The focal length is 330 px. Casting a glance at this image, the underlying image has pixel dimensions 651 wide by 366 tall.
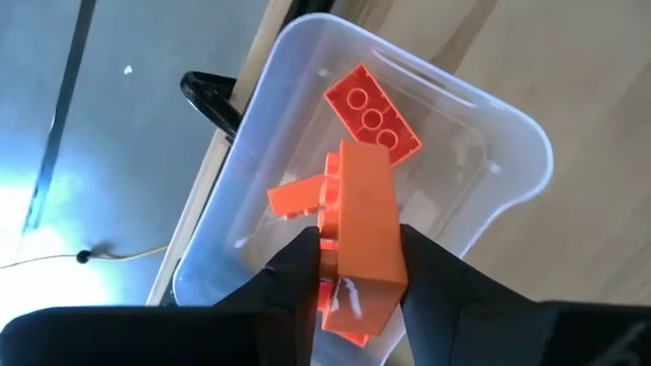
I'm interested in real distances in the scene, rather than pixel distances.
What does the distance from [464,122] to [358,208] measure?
0.144m

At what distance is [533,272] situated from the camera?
0.215m

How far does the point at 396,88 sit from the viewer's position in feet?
0.730

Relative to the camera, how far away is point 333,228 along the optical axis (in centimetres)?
10.0

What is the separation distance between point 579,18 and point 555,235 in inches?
5.07

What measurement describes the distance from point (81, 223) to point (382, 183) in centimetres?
128.3

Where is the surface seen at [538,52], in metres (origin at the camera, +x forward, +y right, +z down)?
(0.194, 0.126, -0.080)

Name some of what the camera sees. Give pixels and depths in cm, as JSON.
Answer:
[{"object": "flat orange brick", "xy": [371, 115], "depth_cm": 20.7}]

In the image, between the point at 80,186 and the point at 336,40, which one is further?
the point at 80,186

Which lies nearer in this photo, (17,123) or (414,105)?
(414,105)

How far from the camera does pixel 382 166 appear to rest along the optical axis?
12.1cm

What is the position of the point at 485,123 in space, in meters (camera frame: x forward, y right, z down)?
(0.210, 0.101, -0.040)

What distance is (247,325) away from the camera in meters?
0.036

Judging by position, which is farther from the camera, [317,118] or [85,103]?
[85,103]

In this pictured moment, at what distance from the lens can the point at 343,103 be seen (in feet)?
0.694

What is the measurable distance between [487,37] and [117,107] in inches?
41.16

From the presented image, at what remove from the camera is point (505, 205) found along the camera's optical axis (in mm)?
159

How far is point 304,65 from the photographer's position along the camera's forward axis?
0.231 metres
